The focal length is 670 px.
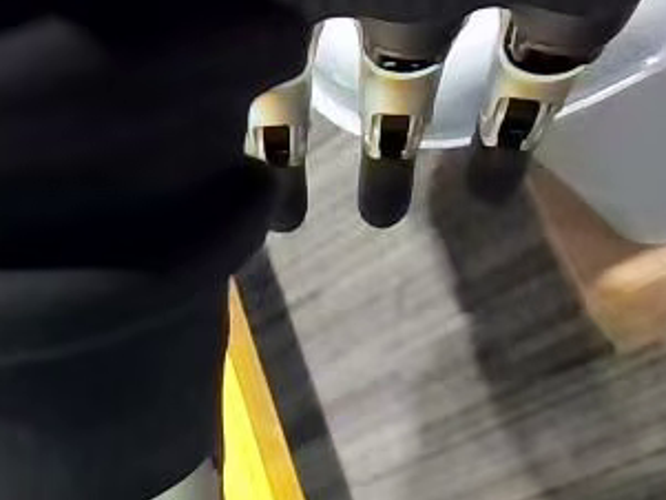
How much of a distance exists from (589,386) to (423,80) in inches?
20.55

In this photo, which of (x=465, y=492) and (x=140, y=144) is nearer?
(x=140, y=144)

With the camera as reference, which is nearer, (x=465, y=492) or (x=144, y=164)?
(x=144, y=164)

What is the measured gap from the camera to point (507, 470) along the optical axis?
0.621 meters

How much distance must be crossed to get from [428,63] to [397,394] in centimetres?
57.3

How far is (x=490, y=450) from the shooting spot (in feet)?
2.081

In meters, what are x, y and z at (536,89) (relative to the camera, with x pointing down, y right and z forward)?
(-0.031, 0.041, 0.147)

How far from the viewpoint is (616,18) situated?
0.103 metres

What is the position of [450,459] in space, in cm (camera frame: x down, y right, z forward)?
(20.6, 11.6, 64.9)

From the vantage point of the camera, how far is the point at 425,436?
0.667 m

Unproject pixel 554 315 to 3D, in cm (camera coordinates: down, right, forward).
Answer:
(6.3, 20.6, 64.6)

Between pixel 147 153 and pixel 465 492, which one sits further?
pixel 465 492

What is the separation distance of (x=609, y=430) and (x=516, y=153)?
50.0cm

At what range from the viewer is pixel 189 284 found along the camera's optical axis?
2.09 inches

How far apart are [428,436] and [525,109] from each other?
0.557 m

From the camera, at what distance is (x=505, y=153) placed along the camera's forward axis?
0.170 metres

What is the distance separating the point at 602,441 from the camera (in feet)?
1.945

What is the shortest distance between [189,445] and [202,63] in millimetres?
32

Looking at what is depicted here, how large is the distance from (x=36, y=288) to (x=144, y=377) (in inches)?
0.47

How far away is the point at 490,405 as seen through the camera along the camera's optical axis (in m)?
0.647

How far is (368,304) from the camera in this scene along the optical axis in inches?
29.26
